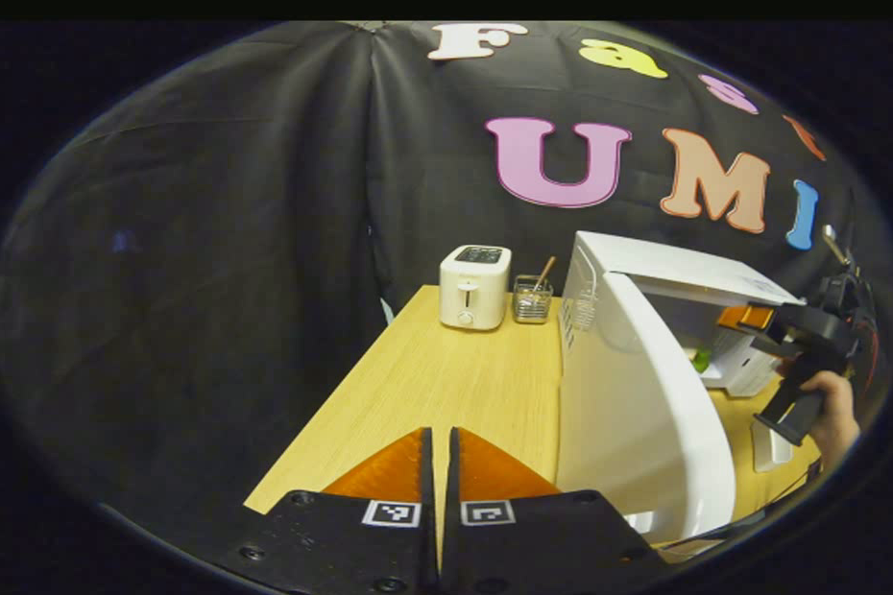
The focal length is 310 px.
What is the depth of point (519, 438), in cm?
37.5
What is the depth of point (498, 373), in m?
0.502
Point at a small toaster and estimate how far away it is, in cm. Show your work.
Position in the image: (474, 270)
Endpoints: (440, 284), (507, 289)
Size in the image = sqrt((507 - 440)^2 + (289 - 284)^2) = 67 px
Real size: about 12.8 cm
Distance = focal length * real size / size in the image = 310 * 12.8 / 67 = 59.2 cm
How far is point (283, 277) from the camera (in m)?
0.567
